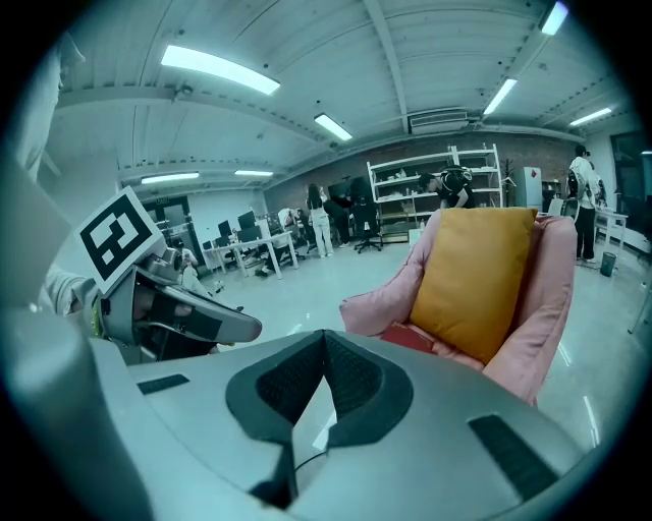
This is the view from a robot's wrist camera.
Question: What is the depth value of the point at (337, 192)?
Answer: 385 cm

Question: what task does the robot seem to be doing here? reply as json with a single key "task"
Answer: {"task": "unclear, maybe moving toward or tidying something on the armchair"}

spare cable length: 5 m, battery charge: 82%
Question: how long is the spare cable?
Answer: 5 m

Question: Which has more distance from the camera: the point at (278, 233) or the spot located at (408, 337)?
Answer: The point at (278, 233)

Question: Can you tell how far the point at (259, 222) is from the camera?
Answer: 240 cm

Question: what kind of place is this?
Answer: it looks like a big open office or lab with desks, shelves and a shiny floor.

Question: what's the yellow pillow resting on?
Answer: the yellow pillow is resting on a pink armchair.

